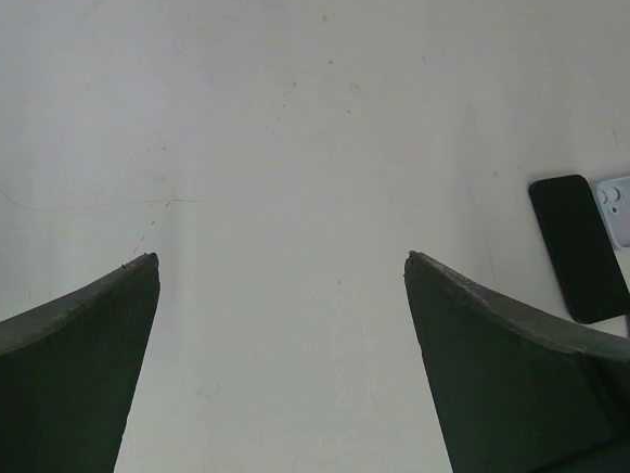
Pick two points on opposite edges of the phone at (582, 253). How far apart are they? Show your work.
Actual size ≈ 14.6 cm
Edges: (557, 178), (604, 319)
Size in the image = √((604 − 557)² + (319 − 178)²) = 149 px
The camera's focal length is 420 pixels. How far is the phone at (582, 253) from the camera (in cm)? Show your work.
Depth = focal length × actual size ÷ size in the image = 420 × 14.6 ÷ 149 = 41.2 cm
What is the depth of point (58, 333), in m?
0.083
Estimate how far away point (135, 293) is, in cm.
12.5
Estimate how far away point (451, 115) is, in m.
0.435
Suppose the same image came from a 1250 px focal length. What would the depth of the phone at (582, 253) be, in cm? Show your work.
Depth = focal length × actual size ÷ size in the image = 1250 × 14.6 ÷ 149 = 122.5 cm
